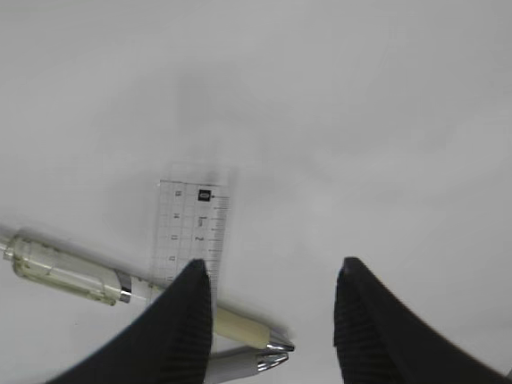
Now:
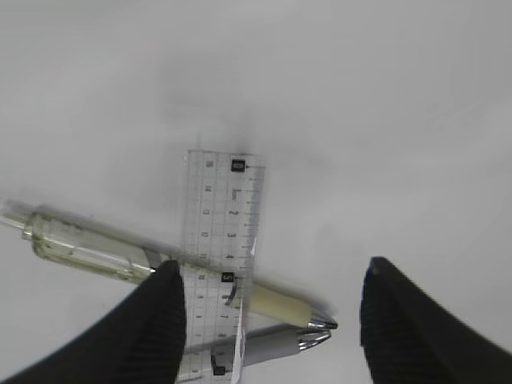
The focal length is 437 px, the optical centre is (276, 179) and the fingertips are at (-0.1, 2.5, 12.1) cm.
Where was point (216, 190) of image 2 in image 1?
[183, 217]
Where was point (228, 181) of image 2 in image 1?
[195, 209]
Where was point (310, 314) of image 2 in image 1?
[269, 337]
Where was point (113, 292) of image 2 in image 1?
[85, 312]
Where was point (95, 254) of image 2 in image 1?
[70, 275]
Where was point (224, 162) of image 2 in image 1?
[192, 192]
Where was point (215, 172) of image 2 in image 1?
[183, 201]
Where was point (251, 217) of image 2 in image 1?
[215, 243]
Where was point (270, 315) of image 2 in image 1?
[231, 337]
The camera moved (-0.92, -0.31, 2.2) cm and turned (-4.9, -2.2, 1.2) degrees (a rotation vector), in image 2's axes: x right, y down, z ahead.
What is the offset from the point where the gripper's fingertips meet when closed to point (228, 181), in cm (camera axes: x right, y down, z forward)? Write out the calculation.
Match in image 1: (195, 209)
Lens distortion: small
Corrected for the turn = (195, 209) rotated by (4.9, 2.2, -1.2) degrees = (213, 173)
Shift in x = 213 - 228 = -15 px
Pixels from centre = 213 - 276 = -63 px
Depth = (focal length · move right - pixels from centre · move ahead) / shift = (437 · (-0.92) - (-63) · 2.2) / (-15) = (-402.04 - (-138.6)) / (-15) = -263.44 / (-15) = 17.6 cm
Right of the camera = (x - centre x) · depth / focal length = (228 - 276) · 17.6 / 437 = -1.9 cm
Down from the camera = (y - centre y) · depth / focal length = (181 - 179) · 17.6 / 437 = 0.1 cm
From the fingertips = (right, down, depth) - fingertips = (-1.9, 0.1, 17.6) - (-0.1, 2.5, 12.1) = (-1.8, -2.4, 5.5) cm
Would closing now pinch that exact spot? no
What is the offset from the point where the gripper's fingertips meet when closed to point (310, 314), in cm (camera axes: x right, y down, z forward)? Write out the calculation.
Match in image 1: (269, 337)
Lens distortion: small
Corrected for the turn = (269, 337) rotated by (4.9, 2.2, -1.2) degrees = (289, 296)
Shift in x = 289 - 310 = -21 px
Pixels from centre = 289 - 276 = 13 px
Depth = (focal length · move right - pixels from centre · move ahead) / shift = (437 · (-0.92) - 13 · 2.2) / (-21) = (-402.04 - 28.6) / (-21) = -430.64 / (-21) = 20.5 cm
Right of the camera = (x - centre x) · depth / focal length = (310 - 276) · 20.5 / 437 = 1.6 cm
Down from the camera = (y - centre y) · depth / focal length = (314 - 179) · 20.5 / 437 = 6.3 cm
From the fingertips = (right, down, depth) - fingertips = (1.6, 6.3, 20.5) - (-0.1, 2.5, 12.1) = (1.7, 3.8, 8.4) cm
Would closing now pinch that exact spot? no
